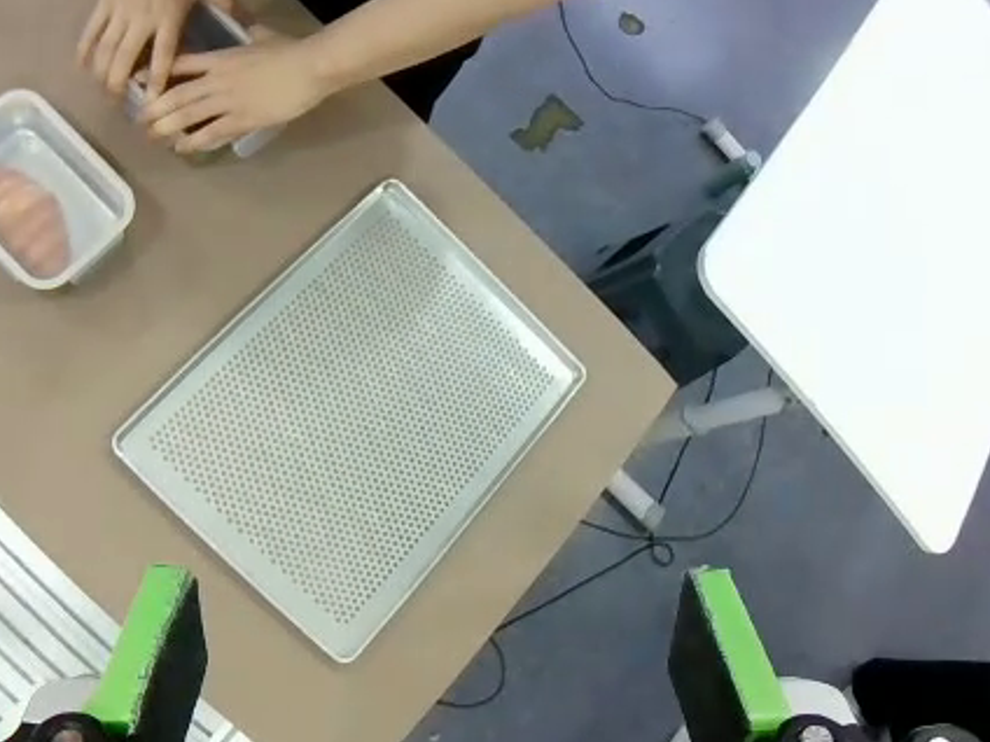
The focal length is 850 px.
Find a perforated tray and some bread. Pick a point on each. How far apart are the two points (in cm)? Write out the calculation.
Perforated tray: pixel (339, 430), depth: about 82.1 cm
Bread: pixel (24, 213), depth: about 71.9 cm
Offset across the image: about 35.6 cm
Depth offset = 82.1 - 71.9 = 10.2 cm
Distance = sqrt(offset across the image^2 + depth offset^2) = sqrt(35.6^2 + 10.2^2) = 37.0 cm
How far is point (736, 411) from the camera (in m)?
1.336
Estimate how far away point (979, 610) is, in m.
2.213
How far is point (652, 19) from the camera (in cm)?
227.1
